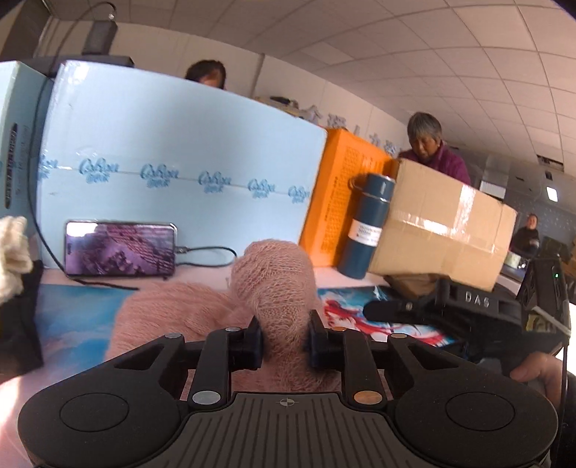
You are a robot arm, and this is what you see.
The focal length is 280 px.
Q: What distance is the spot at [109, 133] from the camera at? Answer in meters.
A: Depth: 0.276 meters.
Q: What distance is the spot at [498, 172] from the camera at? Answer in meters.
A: Depth: 4.632 meters.
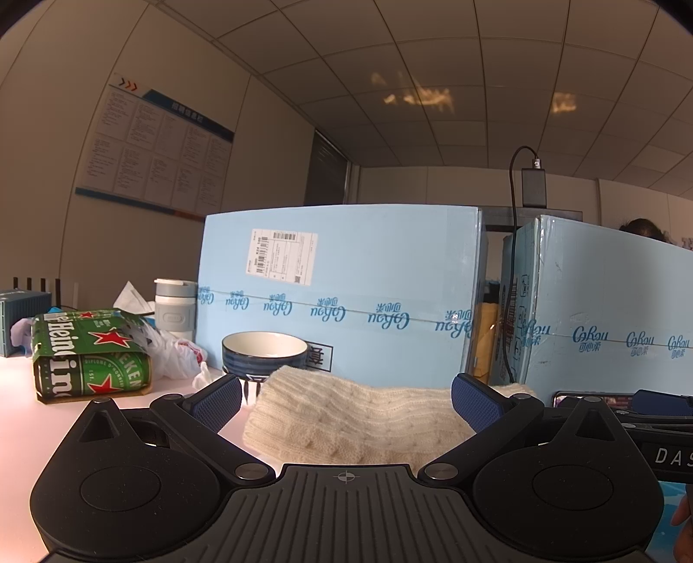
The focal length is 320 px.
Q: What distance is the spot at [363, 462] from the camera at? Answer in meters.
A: Depth: 0.188 meters.
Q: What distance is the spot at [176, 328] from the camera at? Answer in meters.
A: Depth: 0.512 meters.
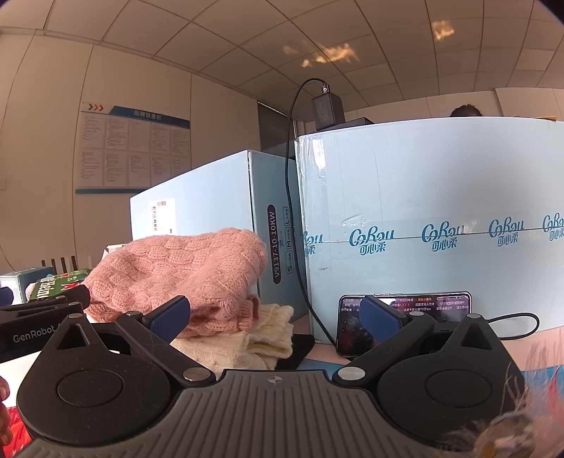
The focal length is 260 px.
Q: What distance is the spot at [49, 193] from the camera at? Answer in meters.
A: Depth: 1.356 meters.
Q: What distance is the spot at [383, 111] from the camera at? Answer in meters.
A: Depth: 3.534 meters.
